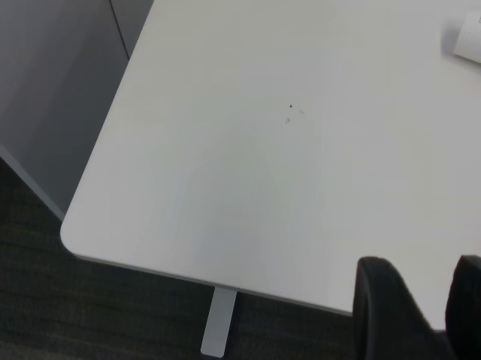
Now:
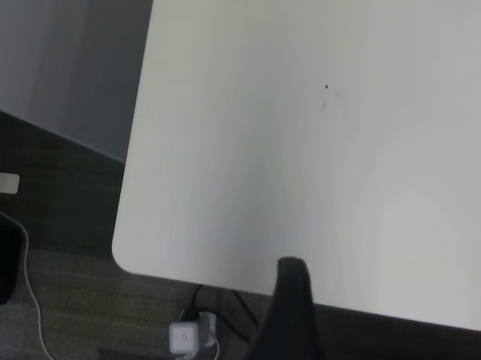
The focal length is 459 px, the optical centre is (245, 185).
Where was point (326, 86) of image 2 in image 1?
[290, 105]
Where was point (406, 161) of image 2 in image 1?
[360, 170]
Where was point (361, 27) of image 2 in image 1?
[323, 65]
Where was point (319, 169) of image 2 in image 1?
[281, 170]
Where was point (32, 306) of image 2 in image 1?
out of view
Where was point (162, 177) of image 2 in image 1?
[128, 164]
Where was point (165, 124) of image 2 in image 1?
[139, 120]
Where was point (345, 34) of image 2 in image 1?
[310, 68]
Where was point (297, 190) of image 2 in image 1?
[259, 187]
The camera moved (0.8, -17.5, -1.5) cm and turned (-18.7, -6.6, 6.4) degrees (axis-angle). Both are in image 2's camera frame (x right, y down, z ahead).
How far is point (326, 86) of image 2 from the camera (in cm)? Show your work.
Match in image 1: (290, 105)
Lens distortion: small
With the camera's turn undone = (290, 105) rotated by (18.7, 6.6, -6.4) degrees = (334, -77)
Disparity in y = -77 - 86 = -163 px
Pixels from centre = -77 - 185 = -262 px
Depth = (focal length * move down - pixels from centre * move ahead) / disparity = (459 * (-17.5) - (-262) * (-1.5)) / (-163) = (-8032.5 - 393) / (-163) = -8425.5 / (-163) = 51.7 cm
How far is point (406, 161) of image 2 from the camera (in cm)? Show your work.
Match in image 1: (360, 170)
Lens distortion: small
With the camera's turn undone = (360, 170) rotated by (18.7, 6.6, -6.4) degrees = (418, -9)
Disparity in y = -9 - 161 = -170 px
Pixels from centre = -9 - 185 = -194 px
Depth = (focal length * move down - pixels from centre * move ahead) / disparity = (459 * (-17.5) - (-194) * (-1.5)) / (-170) = (-8032.5 - 291) / (-170) = -8323.5 / (-170) = 49.0 cm
